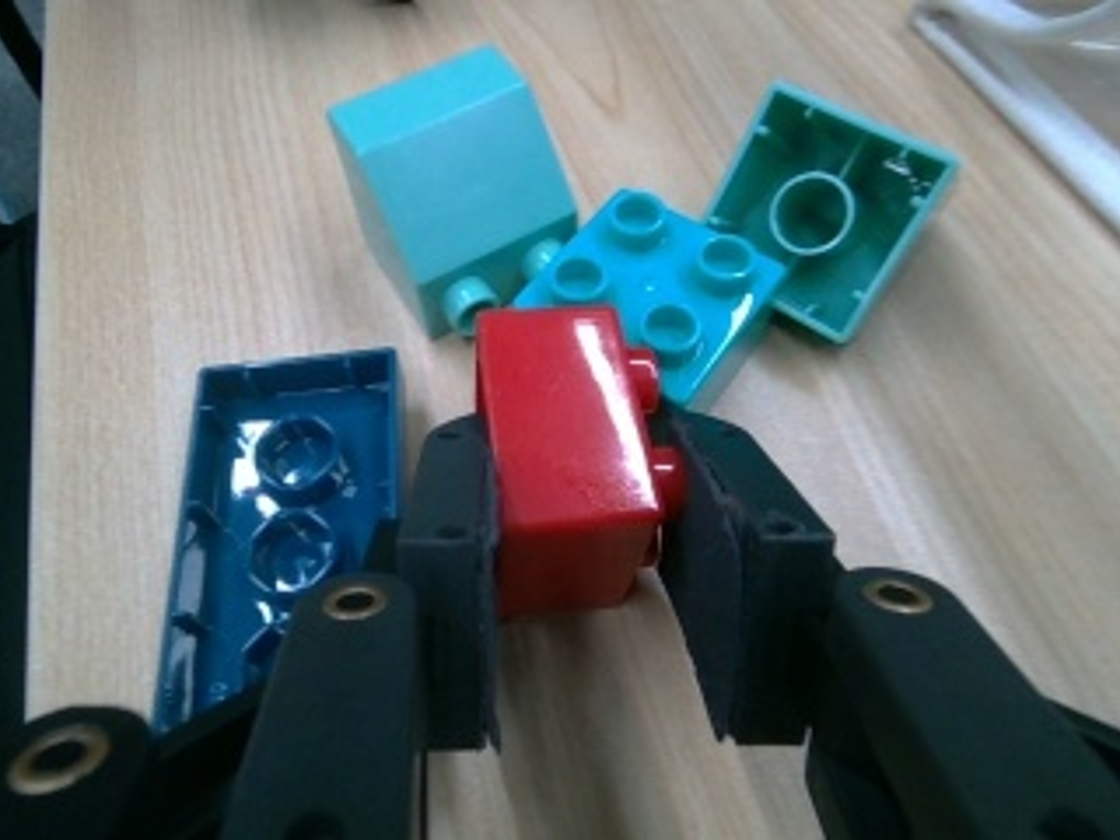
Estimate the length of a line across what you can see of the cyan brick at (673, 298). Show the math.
Physical span ≈ 3.0 cm
Opposite edges: (575, 239), (740, 338)
Span in pixels = √((740 - 575)² + (338 - 239)²) = 192 px
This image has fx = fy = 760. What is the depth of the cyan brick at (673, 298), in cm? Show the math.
Depth = focal length · physical span / span in pixels = 760 · 3.0 / 192 = 11.9 cm
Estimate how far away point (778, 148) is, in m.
0.13
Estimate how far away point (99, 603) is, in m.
0.12
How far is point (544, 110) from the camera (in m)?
0.17
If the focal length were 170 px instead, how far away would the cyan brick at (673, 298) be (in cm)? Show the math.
Depth = focal length · physical span / span in pixels = 170 · 3.0 / 192 = 2.7 cm
